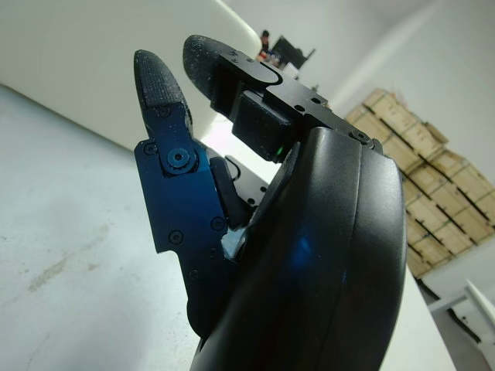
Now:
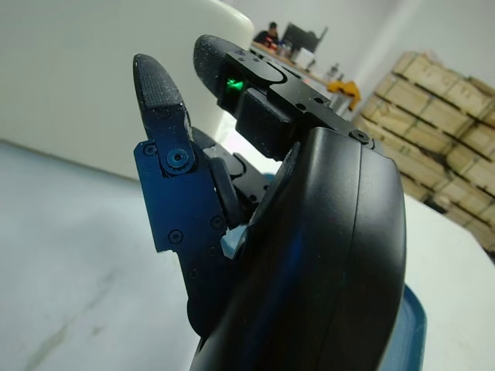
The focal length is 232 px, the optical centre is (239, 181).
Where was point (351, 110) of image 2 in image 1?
hidden
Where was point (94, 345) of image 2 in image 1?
[90, 278]
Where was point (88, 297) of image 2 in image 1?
[85, 240]
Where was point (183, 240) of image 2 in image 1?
on the gripper
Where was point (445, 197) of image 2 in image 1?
hidden
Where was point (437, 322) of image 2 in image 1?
hidden
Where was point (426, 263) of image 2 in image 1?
hidden
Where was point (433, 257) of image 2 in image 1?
hidden
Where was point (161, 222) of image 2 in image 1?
on the gripper
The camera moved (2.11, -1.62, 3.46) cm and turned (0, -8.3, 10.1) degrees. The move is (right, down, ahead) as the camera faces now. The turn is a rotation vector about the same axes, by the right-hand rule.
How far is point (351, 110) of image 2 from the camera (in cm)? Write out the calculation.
Match in image 1: hidden, so can't triangulate
Depth ≈ 350.4 cm
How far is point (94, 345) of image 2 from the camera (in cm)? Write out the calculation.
Match in image 1: (90, 278)
Lens distortion: small
With the camera's turn undone = (90, 278) rotated by (0, 8.3, -10.1) degrees = (151, 291)
Parallax in x = 151 - 94 = 57 px
Pixels from centre = 151 - 239 = -88 px
Depth = (focal length * move right - pixels from centre * move ahead) / parallax = (232 * 2.11 - (-88) * 3.46) / 57 = (489.52 - (-304.48)) / 57 = 794 / 57 = 13.9 cm
